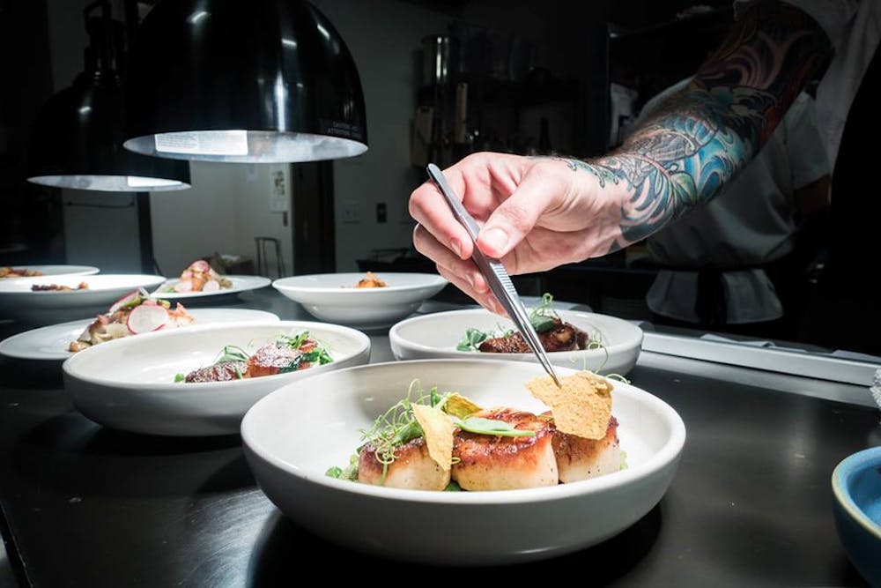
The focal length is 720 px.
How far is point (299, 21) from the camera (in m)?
0.590
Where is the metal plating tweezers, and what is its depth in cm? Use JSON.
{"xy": [494, 274], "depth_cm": 45.1}
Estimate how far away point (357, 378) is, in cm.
45.6
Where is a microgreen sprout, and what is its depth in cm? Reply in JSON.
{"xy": [399, 424], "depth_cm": 42.1}
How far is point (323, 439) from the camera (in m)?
0.427
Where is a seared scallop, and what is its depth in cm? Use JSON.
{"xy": [505, 455], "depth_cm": 33.7}
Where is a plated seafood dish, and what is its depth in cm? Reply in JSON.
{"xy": [491, 440], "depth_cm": 34.7}
